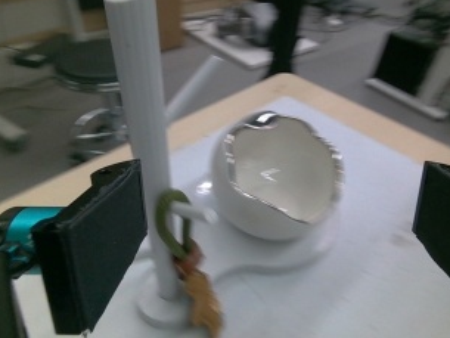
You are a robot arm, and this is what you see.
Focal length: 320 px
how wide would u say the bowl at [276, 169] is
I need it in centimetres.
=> 12.0 centimetres
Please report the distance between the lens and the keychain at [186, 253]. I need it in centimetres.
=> 23.5 centimetres
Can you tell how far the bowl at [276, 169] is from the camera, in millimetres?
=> 369 millimetres
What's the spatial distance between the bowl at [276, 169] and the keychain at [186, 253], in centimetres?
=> 16.6 centimetres
